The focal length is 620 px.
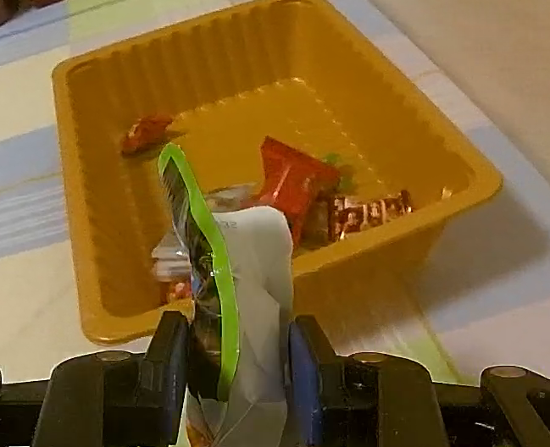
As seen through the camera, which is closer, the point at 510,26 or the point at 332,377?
the point at 332,377

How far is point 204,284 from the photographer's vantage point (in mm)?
142

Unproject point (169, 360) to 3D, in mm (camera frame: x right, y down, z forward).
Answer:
(-18, 24, 107)

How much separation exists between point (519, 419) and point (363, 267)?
244 millimetres

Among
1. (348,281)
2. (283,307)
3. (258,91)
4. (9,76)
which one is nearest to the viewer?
(283,307)

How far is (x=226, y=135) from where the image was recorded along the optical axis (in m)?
0.464

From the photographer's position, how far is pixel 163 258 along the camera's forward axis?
0.342 metres

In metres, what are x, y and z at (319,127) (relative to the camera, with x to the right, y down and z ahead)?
(0.033, -0.069, 0.458)

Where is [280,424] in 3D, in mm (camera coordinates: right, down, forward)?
(2, 40, 123)

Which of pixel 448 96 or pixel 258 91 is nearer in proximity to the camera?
pixel 448 96

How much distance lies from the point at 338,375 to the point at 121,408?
0.116 feet

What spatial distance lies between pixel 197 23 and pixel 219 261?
368 millimetres

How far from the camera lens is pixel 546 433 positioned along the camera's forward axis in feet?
0.237

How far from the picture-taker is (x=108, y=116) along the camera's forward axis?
1.548ft

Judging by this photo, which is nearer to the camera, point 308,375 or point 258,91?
point 308,375

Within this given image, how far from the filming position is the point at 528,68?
369mm

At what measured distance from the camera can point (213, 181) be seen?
0.431 metres

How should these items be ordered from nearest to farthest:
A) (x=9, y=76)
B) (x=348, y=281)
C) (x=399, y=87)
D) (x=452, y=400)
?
(x=452, y=400) < (x=348, y=281) < (x=399, y=87) < (x=9, y=76)

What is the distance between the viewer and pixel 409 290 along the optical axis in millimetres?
346

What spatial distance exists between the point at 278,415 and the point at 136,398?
0.130 ft

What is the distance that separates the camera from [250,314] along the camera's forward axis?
13.5cm

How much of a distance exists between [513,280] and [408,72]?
8.54 inches

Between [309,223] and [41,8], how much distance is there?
51.1 centimetres
